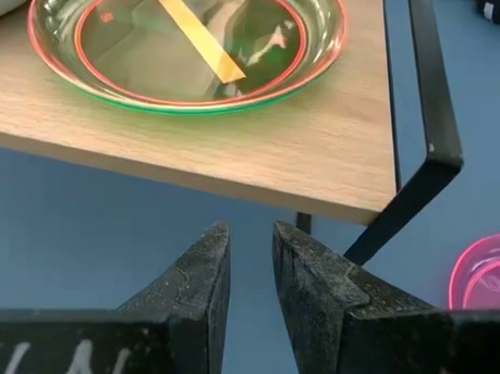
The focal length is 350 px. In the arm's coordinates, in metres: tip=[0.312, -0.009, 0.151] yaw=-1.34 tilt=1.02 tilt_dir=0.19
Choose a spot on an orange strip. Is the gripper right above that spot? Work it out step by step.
Orange strip: at (194, 30)
Going straight down, the gripper lands at: (221, 356)
Error right in the image ≈ -0.026 m
Error up in the image ≈ 0.123 m
Image right, in the arm's axes = (cos(yaw), sin(yaw)) = (cos(-1.34), sin(-1.34)) = (0.229, -0.973)
Image up, in the arm's axes = (-sin(yaw), cos(yaw)) = (0.973, 0.229)
Move = error right * image right + error up * image up = -0.026 * (0.229, -0.973) + 0.123 * (0.973, 0.229) = (0.114, 0.053) m
Target = tip + move = (0.312, -0.009) + (0.114, 0.053) = (0.426, 0.044) m
Length of the move = sqrt(0.114^2 + 0.053^2) = 0.126 m
Lined up (within 0.02 m)? 0.126 >= 0.02, so no
